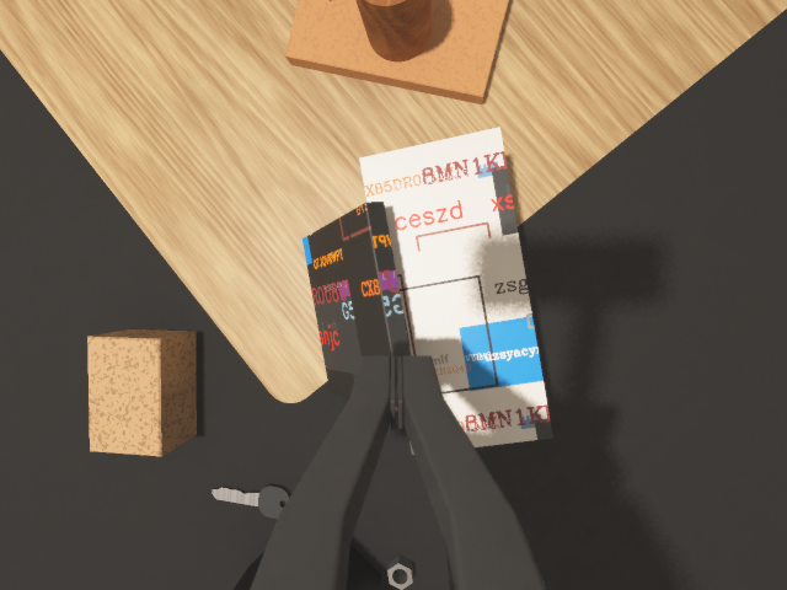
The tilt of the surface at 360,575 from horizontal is 90 degrees.
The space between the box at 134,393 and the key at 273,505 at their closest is 3 centimetres.
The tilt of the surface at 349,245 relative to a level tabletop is 50 degrees.
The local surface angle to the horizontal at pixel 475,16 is 0 degrees.
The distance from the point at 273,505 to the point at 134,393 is 10 centimetres.
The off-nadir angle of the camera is 8 degrees.
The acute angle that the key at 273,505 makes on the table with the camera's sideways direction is 6 degrees.
